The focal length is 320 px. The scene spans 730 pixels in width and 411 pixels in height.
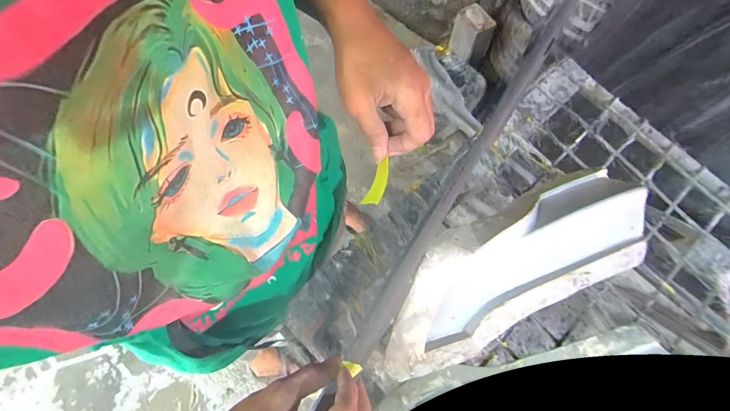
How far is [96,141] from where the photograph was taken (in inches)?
5.96

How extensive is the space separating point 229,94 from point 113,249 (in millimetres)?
126

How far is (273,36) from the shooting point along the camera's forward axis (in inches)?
9.60

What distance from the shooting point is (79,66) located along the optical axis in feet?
0.427

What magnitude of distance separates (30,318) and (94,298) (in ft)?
0.095

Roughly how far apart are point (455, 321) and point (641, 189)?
0.276 meters

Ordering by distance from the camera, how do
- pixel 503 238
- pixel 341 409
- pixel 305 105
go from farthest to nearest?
1. pixel 503 238
2. pixel 305 105
3. pixel 341 409

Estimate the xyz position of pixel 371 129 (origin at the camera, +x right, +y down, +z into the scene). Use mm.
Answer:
(6, -73, 310)

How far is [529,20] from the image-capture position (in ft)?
4.033

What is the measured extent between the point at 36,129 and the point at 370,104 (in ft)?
0.730

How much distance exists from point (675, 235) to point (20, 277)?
27.45 inches

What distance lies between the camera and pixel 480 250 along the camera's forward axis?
36.0 cm

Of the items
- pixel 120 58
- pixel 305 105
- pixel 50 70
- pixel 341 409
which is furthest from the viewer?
pixel 305 105

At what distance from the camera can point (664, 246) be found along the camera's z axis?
0.474m

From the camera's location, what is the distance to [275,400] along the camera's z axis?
0.252 metres

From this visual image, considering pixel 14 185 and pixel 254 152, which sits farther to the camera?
pixel 254 152

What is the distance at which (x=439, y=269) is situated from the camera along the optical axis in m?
0.353

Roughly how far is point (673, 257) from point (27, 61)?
693 mm

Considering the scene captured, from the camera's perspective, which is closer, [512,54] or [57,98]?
[57,98]

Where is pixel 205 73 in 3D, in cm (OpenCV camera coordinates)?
(-10.2, -8.4, 20.5)

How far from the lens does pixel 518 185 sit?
18.16 inches

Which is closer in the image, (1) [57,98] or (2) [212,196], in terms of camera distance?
(1) [57,98]

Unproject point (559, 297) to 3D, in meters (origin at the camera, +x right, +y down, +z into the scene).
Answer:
(0.240, 0.113, 0.396)
